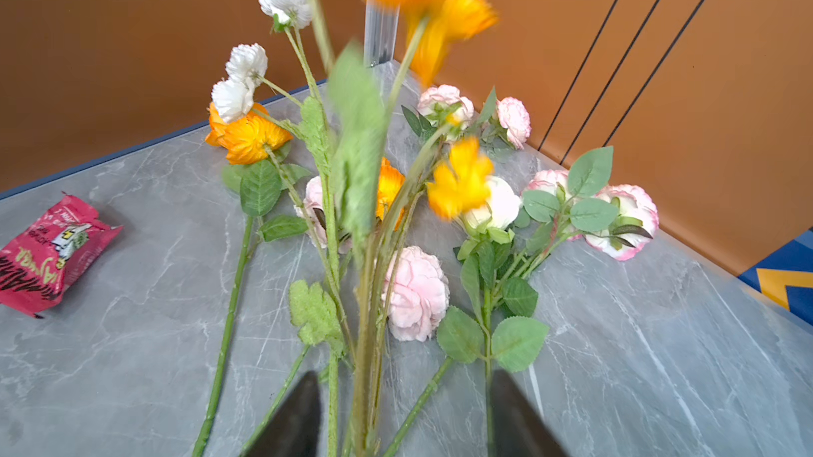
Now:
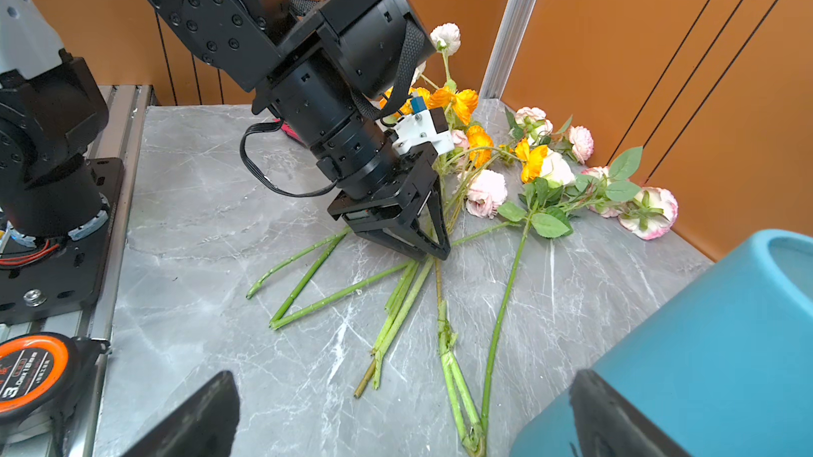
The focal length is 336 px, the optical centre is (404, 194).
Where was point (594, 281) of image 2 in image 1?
[594, 390]
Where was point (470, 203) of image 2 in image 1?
[395, 324]
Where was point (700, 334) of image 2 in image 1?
out of view
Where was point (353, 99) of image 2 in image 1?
out of view
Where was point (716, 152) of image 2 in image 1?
[688, 116]
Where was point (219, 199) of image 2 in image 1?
out of view
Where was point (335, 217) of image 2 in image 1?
out of view
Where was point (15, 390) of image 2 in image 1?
out of view
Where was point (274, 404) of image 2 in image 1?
out of view
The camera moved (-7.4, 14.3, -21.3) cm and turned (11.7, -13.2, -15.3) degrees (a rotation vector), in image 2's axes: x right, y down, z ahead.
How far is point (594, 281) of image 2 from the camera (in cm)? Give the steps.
Match in image 1: (594, 390)
Lens distortion: small, but non-square pixels can throw off triangulation
Depth ≈ 41.1 cm
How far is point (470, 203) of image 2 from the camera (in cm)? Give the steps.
Match in image 1: (395, 324)
Lens distortion: small, but non-square pixels can throw off triangulation
Depth ≈ 45.9 cm
